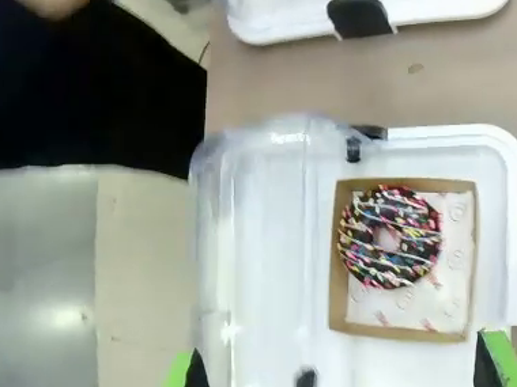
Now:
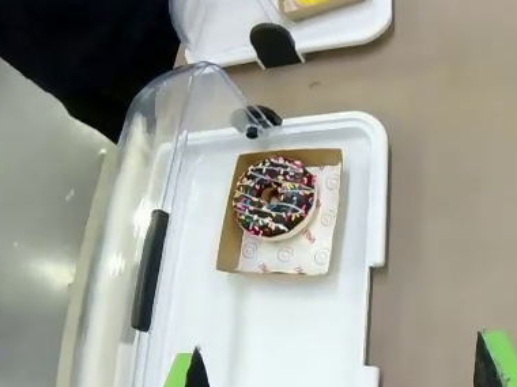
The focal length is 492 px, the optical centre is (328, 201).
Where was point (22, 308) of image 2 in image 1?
[46, 241]
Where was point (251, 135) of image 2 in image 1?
[352, 159]
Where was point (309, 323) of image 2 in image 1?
[440, 379]
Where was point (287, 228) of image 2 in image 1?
[413, 282]
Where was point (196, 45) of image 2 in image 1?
[242, 8]
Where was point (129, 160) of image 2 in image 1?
[231, 278]
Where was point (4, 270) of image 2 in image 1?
[20, 203]
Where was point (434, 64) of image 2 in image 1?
out of view
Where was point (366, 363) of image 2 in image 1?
out of view
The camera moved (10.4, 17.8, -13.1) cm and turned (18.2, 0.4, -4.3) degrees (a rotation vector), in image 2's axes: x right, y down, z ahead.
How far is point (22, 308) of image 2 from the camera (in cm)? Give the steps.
Match in image 1: (46, 241)
Lens distortion: too large to triangulate
Estimated depth ≈ 187.2 cm
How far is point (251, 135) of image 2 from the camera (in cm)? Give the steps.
Match in image 1: (352, 159)
Lens distortion: small
Without the rotation = (352, 159) rotated by (-18.2, -0.4, 4.3) degrees = (346, 319)
Parallax in y = 319 - 135 = 184 px
Pixels from centre = 319 - 201 = 118 px
Depth = (focal length × move down - pixels from centre × move ahead) / parallax = (492 × 17.8 - 118 × (-13.1)) / 184 = (8757.6 - (-1545.8)) / 184 = 10303.4 / 184 = 56.0 cm
